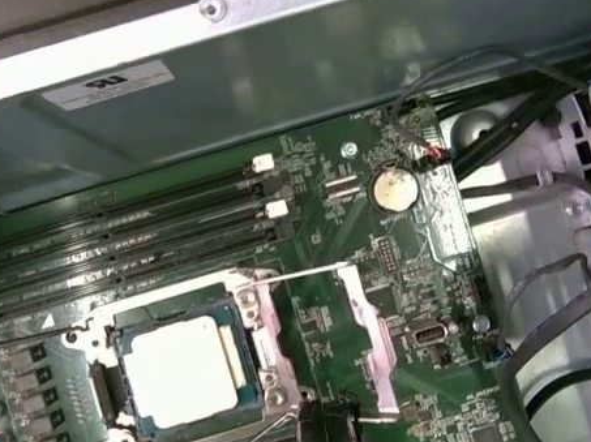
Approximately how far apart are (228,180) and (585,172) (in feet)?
0.558

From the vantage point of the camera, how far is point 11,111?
0.126 meters

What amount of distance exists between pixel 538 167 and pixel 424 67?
10.0 cm

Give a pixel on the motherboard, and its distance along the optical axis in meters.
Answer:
[425,278], 0.241 meters

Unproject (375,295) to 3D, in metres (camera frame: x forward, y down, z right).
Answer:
(0.240, 0.034, 0.037)

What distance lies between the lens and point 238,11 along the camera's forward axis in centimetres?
9.0

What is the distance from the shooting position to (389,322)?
0.240 meters

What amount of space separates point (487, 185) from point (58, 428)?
0.766 ft

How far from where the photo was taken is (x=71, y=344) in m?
0.235

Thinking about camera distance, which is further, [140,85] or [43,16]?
[140,85]

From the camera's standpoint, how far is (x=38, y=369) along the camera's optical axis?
0.231m

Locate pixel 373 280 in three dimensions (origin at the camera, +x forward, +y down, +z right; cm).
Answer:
(24.0, 2.8, 3.6)

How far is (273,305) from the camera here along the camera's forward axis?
0.235 meters

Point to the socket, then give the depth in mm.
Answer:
[258,350], 231 mm

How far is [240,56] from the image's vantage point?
0.133m

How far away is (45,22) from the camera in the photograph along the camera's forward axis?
0.290 feet

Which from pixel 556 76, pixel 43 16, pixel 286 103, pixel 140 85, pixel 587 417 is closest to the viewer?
pixel 43 16

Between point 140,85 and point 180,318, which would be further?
point 180,318

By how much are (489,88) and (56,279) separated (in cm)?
22.8

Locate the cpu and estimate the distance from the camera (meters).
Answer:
(184, 373), 0.228 meters
